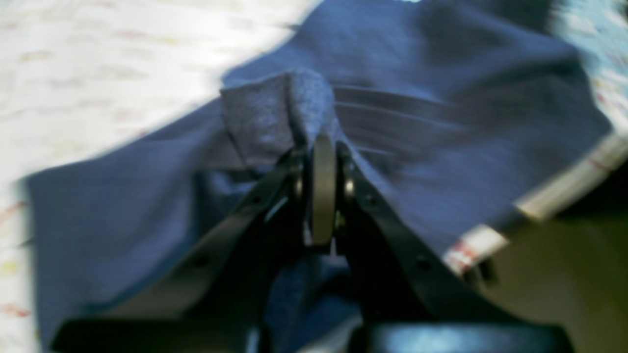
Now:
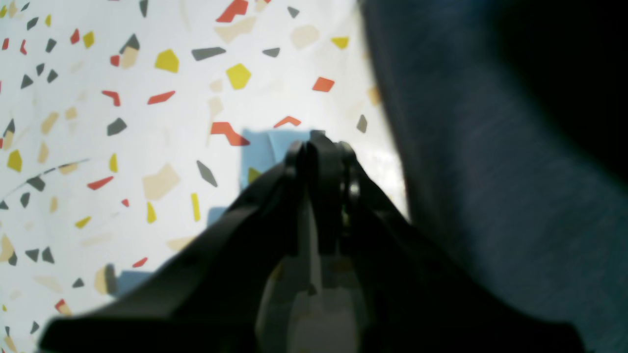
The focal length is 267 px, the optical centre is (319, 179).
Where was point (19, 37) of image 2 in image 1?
out of view
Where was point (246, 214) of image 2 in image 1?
on the gripper
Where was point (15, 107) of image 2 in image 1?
out of view
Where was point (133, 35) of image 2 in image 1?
out of view
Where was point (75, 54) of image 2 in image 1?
out of view
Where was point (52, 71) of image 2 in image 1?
out of view
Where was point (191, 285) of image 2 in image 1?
on the gripper
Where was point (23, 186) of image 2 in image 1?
out of view
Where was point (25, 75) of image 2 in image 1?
out of view
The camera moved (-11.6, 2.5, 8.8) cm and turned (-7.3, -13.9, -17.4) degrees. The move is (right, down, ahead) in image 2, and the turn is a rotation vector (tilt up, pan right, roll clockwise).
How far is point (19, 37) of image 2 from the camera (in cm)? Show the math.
Match in image 1: out of view, so can't triangulate
Depth by eye ≈ 14.2 cm
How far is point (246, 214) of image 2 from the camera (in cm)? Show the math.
Match in image 1: it moves with the camera, so can't triangulate
Depth by eye ≈ 7.7 cm
